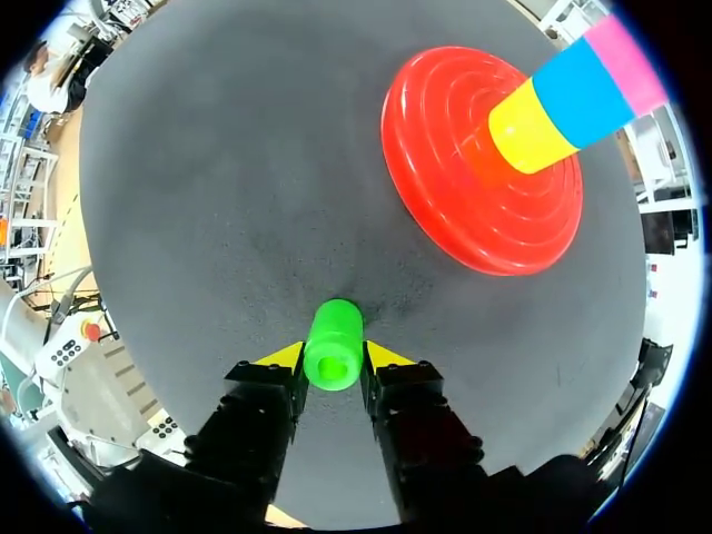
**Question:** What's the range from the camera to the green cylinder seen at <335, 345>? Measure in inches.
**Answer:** 3 inches

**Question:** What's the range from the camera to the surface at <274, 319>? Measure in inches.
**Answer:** 5 inches

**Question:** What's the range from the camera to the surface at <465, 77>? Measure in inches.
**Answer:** 4 inches

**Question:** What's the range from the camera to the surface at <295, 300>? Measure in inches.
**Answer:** 5 inches

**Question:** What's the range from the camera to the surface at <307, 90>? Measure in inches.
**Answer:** 5 inches

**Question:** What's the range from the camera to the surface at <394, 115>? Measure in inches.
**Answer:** 4 inches

